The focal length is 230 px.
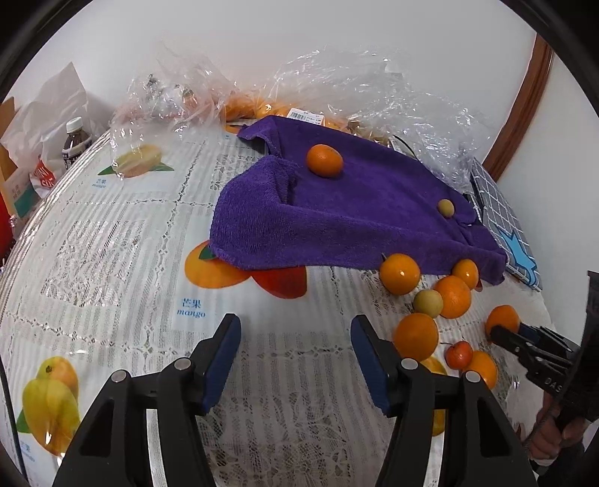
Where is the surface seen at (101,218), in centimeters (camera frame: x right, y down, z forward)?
(-16.0, -3.4, 13.7)

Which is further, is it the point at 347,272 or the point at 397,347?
the point at 347,272

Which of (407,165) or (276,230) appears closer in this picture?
(276,230)

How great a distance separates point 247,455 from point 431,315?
6.22 inches

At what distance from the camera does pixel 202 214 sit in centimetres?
17.0

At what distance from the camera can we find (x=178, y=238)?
0.486 ft

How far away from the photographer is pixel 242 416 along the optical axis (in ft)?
0.30

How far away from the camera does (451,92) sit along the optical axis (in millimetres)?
363

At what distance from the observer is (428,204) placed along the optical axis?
28.6cm

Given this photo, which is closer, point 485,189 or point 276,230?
point 276,230

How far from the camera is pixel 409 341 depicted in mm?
123

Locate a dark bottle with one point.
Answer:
(77,141)

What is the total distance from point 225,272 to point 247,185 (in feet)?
0.19

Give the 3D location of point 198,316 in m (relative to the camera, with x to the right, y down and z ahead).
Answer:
(-0.055, 0.032, 0.119)

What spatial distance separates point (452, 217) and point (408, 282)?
23.2 cm

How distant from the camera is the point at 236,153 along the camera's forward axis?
24.5 centimetres

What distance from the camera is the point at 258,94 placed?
1.028 ft

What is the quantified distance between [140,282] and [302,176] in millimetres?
185
